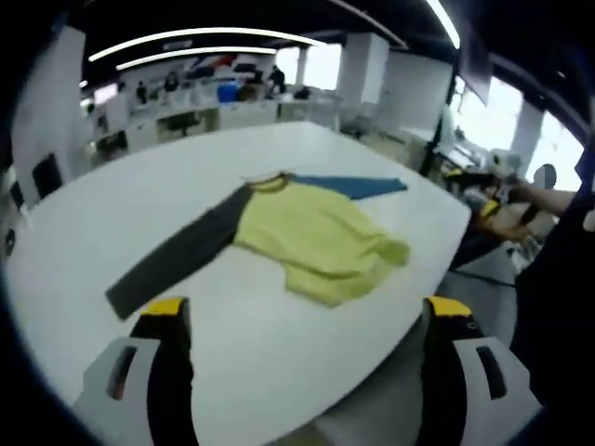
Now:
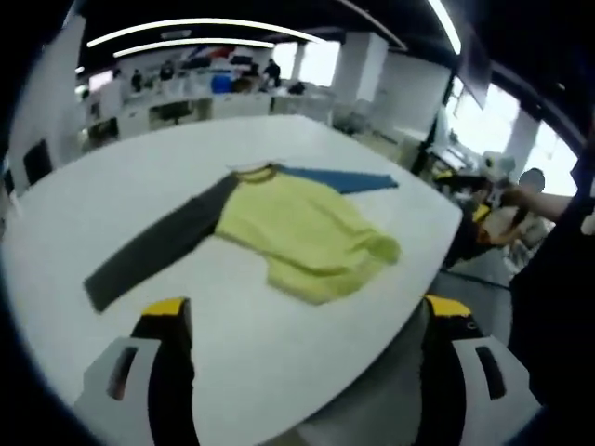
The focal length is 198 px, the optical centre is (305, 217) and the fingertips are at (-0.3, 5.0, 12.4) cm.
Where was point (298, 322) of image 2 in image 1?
[312, 325]
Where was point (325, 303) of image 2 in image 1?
[340, 305]
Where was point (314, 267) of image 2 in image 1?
[327, 271]
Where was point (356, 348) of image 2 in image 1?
[368, 347]
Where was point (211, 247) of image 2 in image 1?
[229, 257]
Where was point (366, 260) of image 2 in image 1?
[377, 264]
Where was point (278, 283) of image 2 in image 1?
[296, 289]
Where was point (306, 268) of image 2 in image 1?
[321, 273]
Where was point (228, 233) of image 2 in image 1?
[246, 243]
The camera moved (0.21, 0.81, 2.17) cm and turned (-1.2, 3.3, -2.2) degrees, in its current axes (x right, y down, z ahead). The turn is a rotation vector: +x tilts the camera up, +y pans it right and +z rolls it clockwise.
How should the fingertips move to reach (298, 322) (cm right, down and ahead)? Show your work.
Match in image 1: (312, 325)
Lens distortion: too large to triangulate
Depth by eye ≈ 25.6 cm
Right of the camera ≈ -0.9 cm
Down from the camera ≈ 15.2 cm
Offset = (right, down, depth) - fingertips = (-0.9, 15.2, 25.6) - (-0.3, 5.0, 12.4) = (-0.6, 10.2, 13.2) cm
Between the fingers? no
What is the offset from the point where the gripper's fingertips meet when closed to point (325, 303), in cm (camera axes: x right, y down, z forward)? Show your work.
Match in image 1: (340, 305)
Lens distortion: small
Corrected for the turn = (340, 305) rotated by (1.2, -3.3, 2.2) degrees = (325, 300)
Parallax in y = 300 - 303 = -3 px, too small to triangulate
Depth by eye ≈ 28.8 cm
Right of the camera ≈ 3.2 cm
Down from the camera ≈ 13.5 cm
Offset = (right, down, depth) - fingertips = (3.2, 13.5, 28.8) - (-0.3, 5.0, 12.4) = (3.5, 8.5, 16.4) cm
Between the fingers? no
